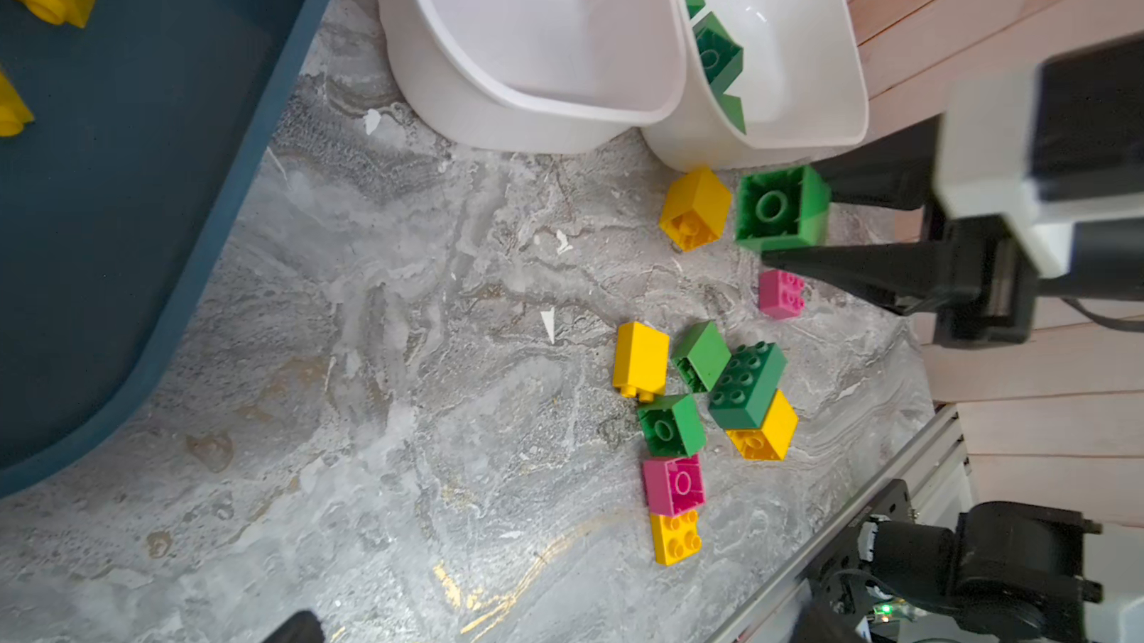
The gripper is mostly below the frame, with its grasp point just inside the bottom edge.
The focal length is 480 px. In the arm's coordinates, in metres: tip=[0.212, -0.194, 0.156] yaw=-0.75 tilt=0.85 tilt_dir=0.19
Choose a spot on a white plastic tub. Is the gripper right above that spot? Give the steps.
White plastic tub: pixel (535, 35)
Spot straight below the gripper: (369, 538)
Error right in the picture ≈ 0.078 m
Error up in the picture ≈ 0.271 m
Picture right, in the arm's axes = (cos(yaw), sin(yaw)) = (cos(-0.75), sin(-0.75)) = (0.732, -0.682)
Picture up, in the arm's axes = (-sin(yaw), cos(yaw)) = (0.682, 0.732)
Move = error right × picture right + error up × picture up = 0.078 × (0.732, -0.682) + 0.271 × (0.682, 0.732) = (0.242, 0.145) m
New position = tip + move = (0.212, -0.194) + (0.242, 0.145) = (0.454, -0.049) m
Length of the move = √(0.242² + 0.145²) = 0.282 m
Lined up (within 0.02 m)? 0.282 ≥ 0.02, so no
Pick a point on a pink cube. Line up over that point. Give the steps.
Pink cube: pixel (672, 478)
Spot straight below the gripper: (369, 538)
Error right in the picture ≈ 0.174 m
Error up in the picture ≈ 0.019 m
Picture right, in the arm's axes = (cos(yaw), sin(yaw)) = (cos(-0.75), sin(-0.75)) = (0.732, -0.682)
Picture up, in the arm's axes = (-sin(yaw), cos(yaw)) = (0.682, 0.732)
Move = error right × picture right + error up × picture up = 0.174 × (0.732, -0.682) + 0.019 × (0.682, 0.732) = (0.140, -0.105) m
New position = tip + move = (0.212, -0.194) + (0.140, -0.105) = (0.352, -0.299) m
Length of the move = √(0.140² + (-0.105)²) = 0.175 m
Lined up before the move (within 0.02 m)? 0.175 ≥ 0.02, so no
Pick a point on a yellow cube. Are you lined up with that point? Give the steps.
Yellow cube: pixel (696, 209)
Spot straight below the gripper: (369, 538)
Error right in the picture ≈ 0.189 m
Error up in the picture ≈ 0.183 m
Picture right, in the arm's axes = (cos(yaw), sin(yaw)) = (cos(-0.75), sin(-0.75)) = (0.732, -0.682)
Picture up, in the arm's axes = (-sin(yaw), cos(yaw)) = (0.682, 0.732)
Move = error right × picture right + error up × picture up = 0.189 × (0.732, -0.682) + 0.183 × (0.682, 0.732) = (0.263, 0.005) m
New position = tip + move = (0.212, -0.194) + (0.263, 0.005) = (0.475, -0.189) m
Length of the move = √(0.263² + 0.005²) = 0.263 m
Lined up (within 0.02 m)? 0.263 ≥ 0.02, so no
